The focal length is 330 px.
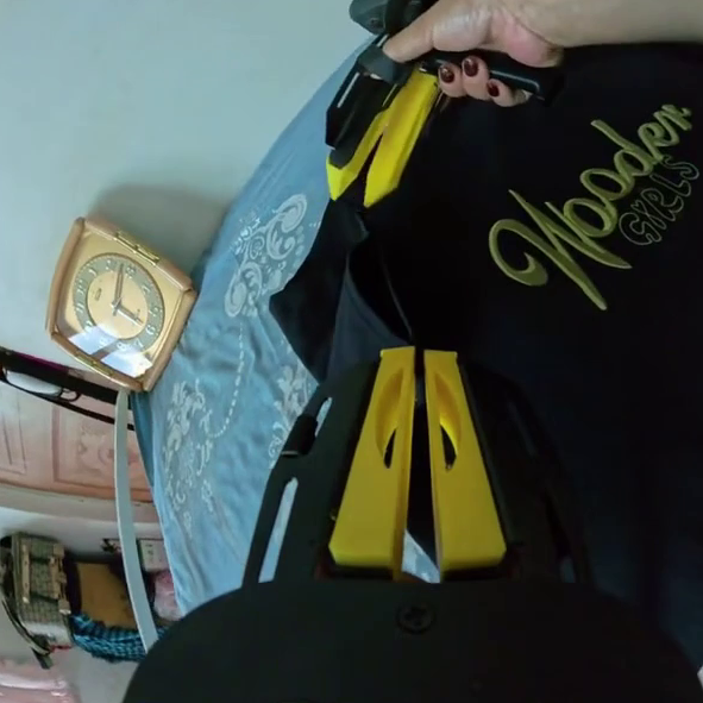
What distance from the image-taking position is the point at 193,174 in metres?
0.793

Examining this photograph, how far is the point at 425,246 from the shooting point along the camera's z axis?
1.083 ft

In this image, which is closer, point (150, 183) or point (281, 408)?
point (281, 408)

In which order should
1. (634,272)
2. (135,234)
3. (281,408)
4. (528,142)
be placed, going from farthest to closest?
(135,234) > (281,408) > (528,142) > (634,272)

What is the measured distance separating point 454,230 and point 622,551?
1.028ft

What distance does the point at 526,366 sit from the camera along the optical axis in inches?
9.18

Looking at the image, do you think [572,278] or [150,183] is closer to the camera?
[572,278]

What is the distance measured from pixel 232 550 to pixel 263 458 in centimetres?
19.7

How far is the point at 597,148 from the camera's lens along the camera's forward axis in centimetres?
21.7

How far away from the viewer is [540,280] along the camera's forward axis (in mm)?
238

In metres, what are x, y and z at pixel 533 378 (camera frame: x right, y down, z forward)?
(0.137, 0.020, 0.227)

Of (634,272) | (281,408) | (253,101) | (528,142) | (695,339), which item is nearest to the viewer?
(695,339)

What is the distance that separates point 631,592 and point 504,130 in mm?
441

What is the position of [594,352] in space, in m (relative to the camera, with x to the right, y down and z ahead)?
(0.174, -0.001, 0.199)

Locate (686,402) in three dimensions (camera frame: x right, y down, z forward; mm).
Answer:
(216, 32, 143)

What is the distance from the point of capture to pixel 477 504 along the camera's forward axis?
0.217ft

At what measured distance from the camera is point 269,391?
0.522 meters

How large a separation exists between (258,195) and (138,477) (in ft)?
5.849

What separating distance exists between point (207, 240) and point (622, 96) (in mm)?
1051

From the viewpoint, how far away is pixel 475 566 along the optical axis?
57 millimetres

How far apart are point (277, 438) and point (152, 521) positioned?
1.936 m

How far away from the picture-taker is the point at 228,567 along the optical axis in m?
0.513

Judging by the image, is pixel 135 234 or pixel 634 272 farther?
pixel 135 234
